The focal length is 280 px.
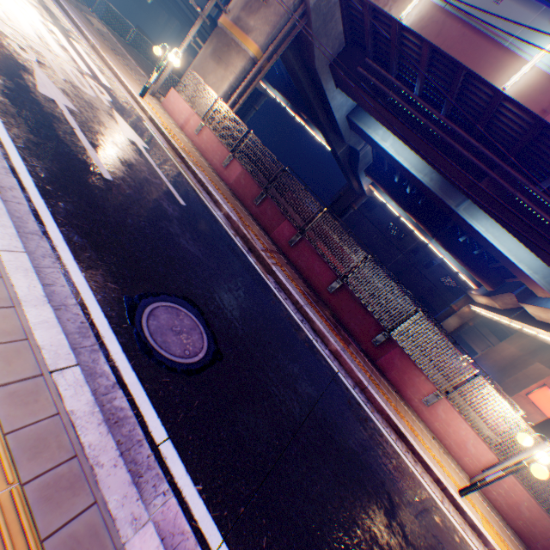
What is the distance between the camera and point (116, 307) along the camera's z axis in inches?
136

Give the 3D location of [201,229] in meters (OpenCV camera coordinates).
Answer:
(-1.90, -1.17, 7.12)

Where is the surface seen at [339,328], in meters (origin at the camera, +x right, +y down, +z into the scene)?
(2.18, 1.81, 9.26)

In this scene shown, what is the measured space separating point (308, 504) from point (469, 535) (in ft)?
18.0

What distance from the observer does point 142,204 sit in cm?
577

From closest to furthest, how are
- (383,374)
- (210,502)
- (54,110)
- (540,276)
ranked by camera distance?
1. (210,502)
2. (54,110)
3. (383,374)
4. (540,276)

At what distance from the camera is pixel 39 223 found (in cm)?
349

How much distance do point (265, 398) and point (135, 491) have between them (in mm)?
2408

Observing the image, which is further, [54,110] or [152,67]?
[152,67]

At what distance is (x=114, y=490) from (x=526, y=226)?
16.2 meters

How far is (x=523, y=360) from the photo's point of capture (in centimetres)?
2558

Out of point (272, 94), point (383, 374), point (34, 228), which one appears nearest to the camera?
point (34, 228)

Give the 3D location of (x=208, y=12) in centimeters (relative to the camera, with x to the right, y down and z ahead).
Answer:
(-293, -1155, 1210)

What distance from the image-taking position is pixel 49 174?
4.29 m

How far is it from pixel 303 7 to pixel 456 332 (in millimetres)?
37601

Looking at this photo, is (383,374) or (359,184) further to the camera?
(359,184)

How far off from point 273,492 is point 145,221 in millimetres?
4925

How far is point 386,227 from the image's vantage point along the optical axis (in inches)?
1977

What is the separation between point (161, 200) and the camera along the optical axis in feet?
21.6

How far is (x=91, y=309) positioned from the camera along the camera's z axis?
3184 millimetres

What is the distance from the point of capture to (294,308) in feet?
26.2

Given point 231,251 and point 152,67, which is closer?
point 231,251

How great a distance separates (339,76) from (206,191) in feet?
40.4
